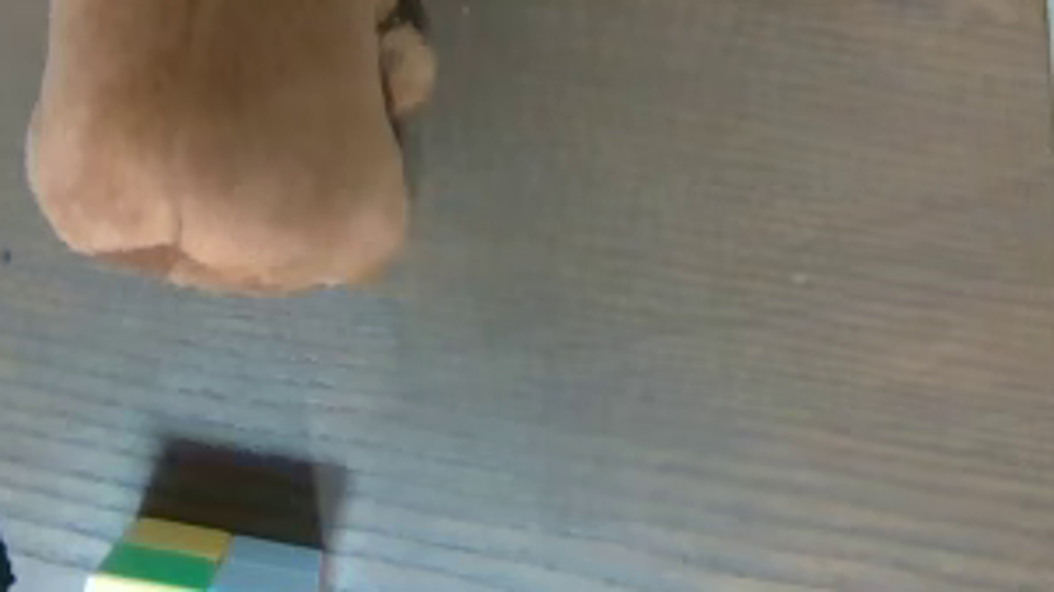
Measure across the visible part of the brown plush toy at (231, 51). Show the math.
Actual span ~ 9.3 cm
Edges: (51, 22), (428, 84)
Apparent span = sqrt((428 - 51)**2 + (84 - 22)**2) = 382 px
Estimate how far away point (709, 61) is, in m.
0.325
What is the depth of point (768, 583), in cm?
31.7
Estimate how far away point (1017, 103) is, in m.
0.337
